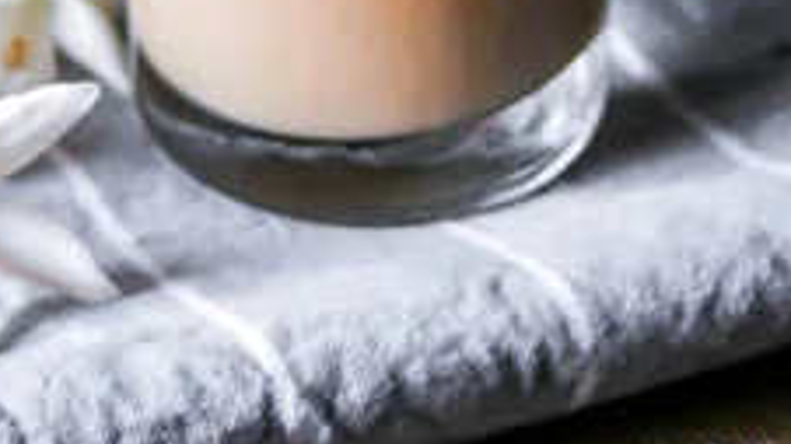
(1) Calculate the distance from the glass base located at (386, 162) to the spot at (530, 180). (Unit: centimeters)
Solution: 2.0
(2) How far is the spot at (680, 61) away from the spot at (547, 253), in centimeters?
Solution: 5.5
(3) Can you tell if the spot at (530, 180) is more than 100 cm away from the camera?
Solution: No.
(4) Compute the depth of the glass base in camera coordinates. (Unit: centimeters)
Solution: 64.7
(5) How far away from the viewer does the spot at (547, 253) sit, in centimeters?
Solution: 62.9
